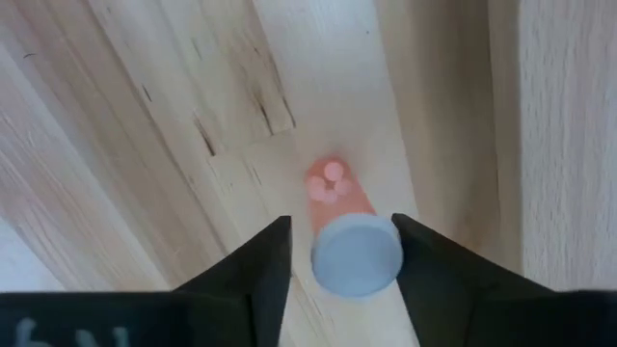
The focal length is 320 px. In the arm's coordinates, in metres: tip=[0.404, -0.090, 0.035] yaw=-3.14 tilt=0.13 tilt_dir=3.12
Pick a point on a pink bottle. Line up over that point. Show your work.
Pink bottle: pixel (349, 240)
Where the gripper would land: (340, 228)
Error right in the picture ≈ -0.003 m
Error up in the picture ≈ 0.008 m, ignoring height (the point only appears below the landing spot because of the viewpoint)
Picture right, in the arm's axes = (cos(yaw), sin(yaw)) = (cos(-3.14), sin(-3.14)) = (-1.000, -0.002)
Picture up, in the arm's axes = (-sin(yaw), cos(yaw)) = (0.002, -1.000)
Move = error right · picture right + error up · picture up = -0.003 · (-1.000, -0.002) + 0.008 · (0.002, -1.000) = (0.003, -0.008) m
Goal = tip + move = (0.404, -0.090) + (0.003, -0.008) = (0.407, -0.098) m
Length of the move = √(0.003² + (-0.008)²) = 0.009 m
Already lined up (within 0.02 m)? 0.009 < 0.02, so yes
